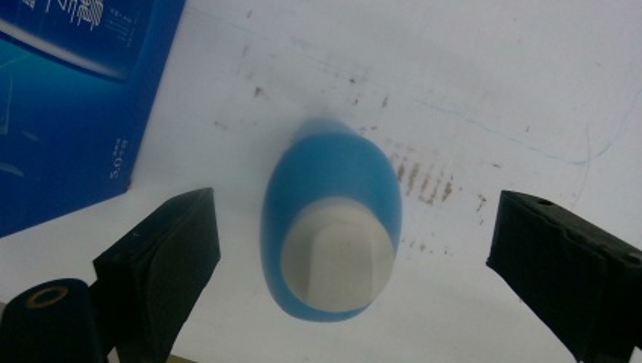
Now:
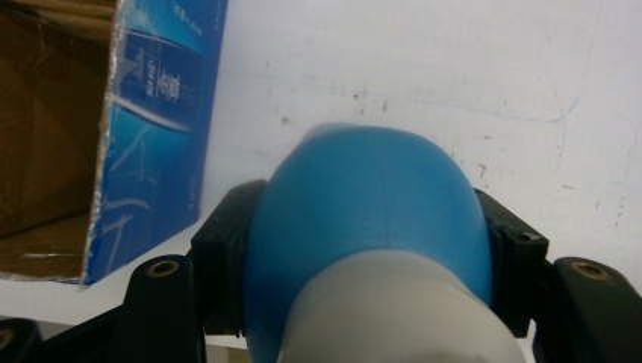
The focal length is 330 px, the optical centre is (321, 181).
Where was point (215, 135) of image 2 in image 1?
[166, 90]
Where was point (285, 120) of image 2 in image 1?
[259, 90]
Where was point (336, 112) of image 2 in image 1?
[324, 95]
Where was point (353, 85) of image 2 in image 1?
[352, 66]
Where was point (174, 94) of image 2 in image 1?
[91, 18]
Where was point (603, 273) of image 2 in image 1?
on the gripper
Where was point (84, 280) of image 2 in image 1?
out of view
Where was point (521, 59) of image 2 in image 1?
[560, 81]
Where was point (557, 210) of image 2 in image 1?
hidden
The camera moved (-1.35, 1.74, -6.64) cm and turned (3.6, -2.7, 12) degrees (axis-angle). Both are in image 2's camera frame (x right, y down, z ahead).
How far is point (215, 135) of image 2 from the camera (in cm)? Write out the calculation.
Match in image 1: (166, 90)
Lens distortion: small
Corrected for the turn = (166, 90) rotated by (-3.6, 2.7, -12) degrees = (173, 145)
Disparity in x = 173 − 215 = -42 px
Pixels from centre = 173 − 321 = -148 px
Depth = (focal length × move right − pixels from centre × move ahead) / disparity = (330 × (-1.35) − (-148) × (-6.64)) / (-42) = (-445.5 − 982.72) / (-42) = -1428.22 / (-42) = 34.0 cm
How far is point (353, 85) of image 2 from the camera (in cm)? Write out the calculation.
Match in image 1: (352, 66)
Lens distortion: small
Corrected for the turn = (352, 66) rotated by (-3.6, 2.7, -12) degrees = (345, 83)
Disparity in x = 345 − 353 = -8 px, too small to triangulate
Depth by eye ≈ 33.6 cm
